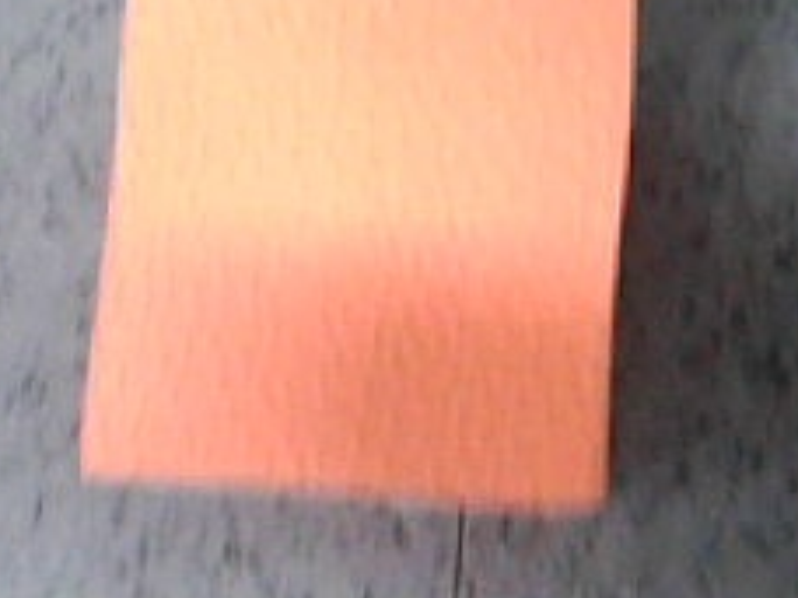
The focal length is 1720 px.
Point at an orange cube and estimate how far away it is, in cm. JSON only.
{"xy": [358, 292], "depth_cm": 19.5}
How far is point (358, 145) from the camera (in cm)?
19.9
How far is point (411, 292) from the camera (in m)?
0.194
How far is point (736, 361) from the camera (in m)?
0.247
